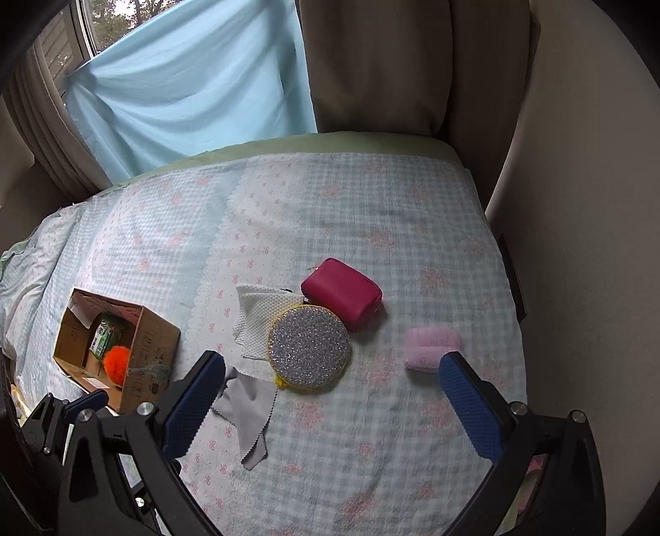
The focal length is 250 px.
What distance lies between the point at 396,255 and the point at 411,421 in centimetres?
25.2

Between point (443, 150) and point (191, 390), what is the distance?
2.294 ft

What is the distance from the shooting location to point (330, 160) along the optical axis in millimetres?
540

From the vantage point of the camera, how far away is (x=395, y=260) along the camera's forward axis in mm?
392

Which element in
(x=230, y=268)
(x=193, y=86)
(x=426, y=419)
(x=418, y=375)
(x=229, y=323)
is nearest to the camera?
(x=426, y=419)

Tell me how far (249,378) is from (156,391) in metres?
0.169

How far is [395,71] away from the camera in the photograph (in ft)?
1.394

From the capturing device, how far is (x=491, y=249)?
0.373 meters

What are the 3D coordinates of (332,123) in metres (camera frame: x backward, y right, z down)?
(-0.638, 0.004, -0.468)

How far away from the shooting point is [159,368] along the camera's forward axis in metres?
0.320

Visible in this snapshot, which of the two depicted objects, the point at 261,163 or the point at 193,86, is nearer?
the point at 261,163

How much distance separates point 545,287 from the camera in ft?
1.322

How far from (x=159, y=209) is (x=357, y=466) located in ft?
2.433

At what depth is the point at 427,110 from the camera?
0.505 m

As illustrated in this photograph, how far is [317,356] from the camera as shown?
0.311m

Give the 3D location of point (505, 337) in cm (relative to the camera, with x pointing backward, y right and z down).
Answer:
(-29.6, 25.2, 8.0)

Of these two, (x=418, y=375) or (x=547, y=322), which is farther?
(x=547, y=322)

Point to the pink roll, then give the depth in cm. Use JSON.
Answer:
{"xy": [429, 346], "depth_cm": 27.8}
